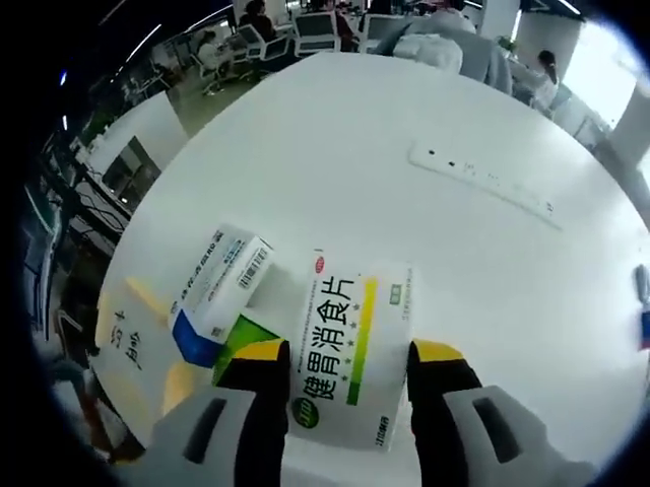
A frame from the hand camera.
<question>Measured from the camera, is the spot at 486,125 farther than the spot at 397,344?</question>
<answer>yes</answer>
<question>At what distance from the camera does the spot at 365,193 appear? Give it in cm. A rough figure will do. Just the number.</question>
<answer>25</answer>
<question>The spot at 419,249 — depth? Give it in cm. A rough figure will do. Just the number.</question>
<answer>22</answer>
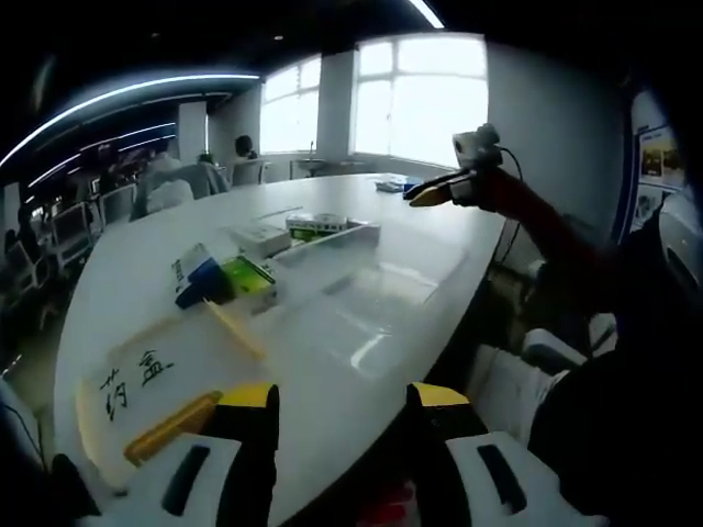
<question>Measured from the camera, is the spot at 412,203 farther than the spot at 175,345?</question>
<answer>yes</answer>
<question>At what distance from the camera does the spot at 501,351 appear? Give it in cm. A rough figure will do. Just the number.</question>
<answer>40</answer>
<question>The spot at 465,281 — depth? Give it in cm. A rough figure will do. Just the number.</question>
<answer>37</answer>
